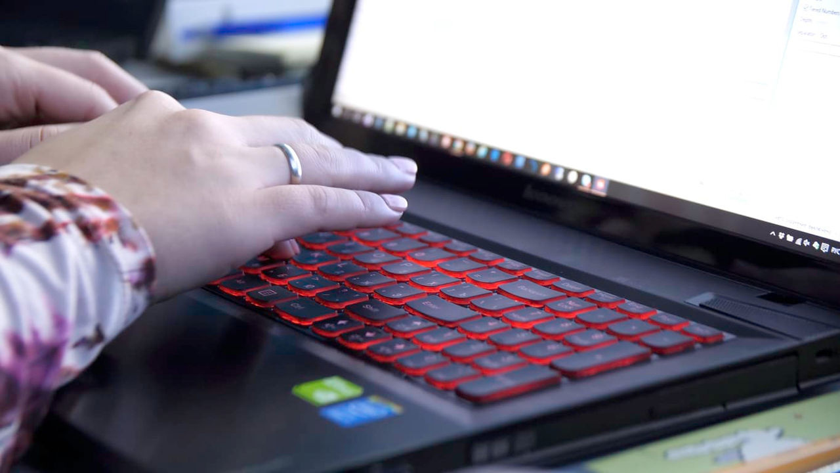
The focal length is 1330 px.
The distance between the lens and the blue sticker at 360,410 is 39 cm.
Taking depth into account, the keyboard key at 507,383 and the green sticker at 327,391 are 6 cm apart.
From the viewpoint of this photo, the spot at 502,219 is 58 cm away.
